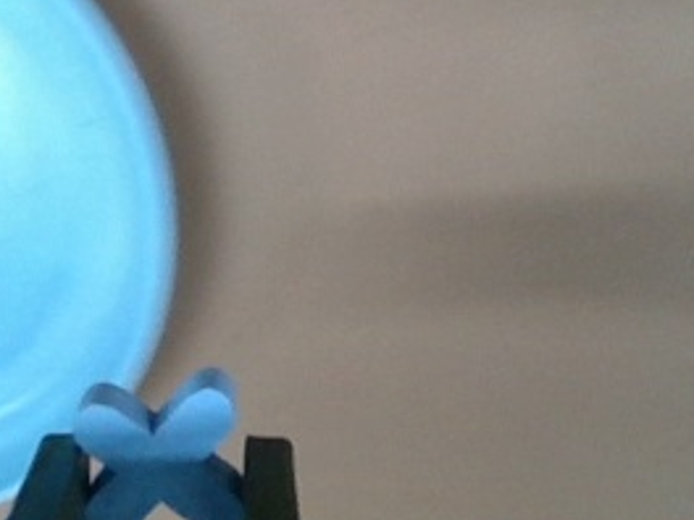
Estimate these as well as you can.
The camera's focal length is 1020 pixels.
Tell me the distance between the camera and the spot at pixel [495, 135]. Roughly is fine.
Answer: about 290 mm
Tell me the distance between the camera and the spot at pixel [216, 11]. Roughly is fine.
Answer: about 278 mm
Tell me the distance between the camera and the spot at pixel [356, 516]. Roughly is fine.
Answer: about 334 mm
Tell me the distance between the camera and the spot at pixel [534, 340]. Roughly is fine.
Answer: about 312 mm
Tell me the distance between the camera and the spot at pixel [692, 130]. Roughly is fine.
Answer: about 289 mm
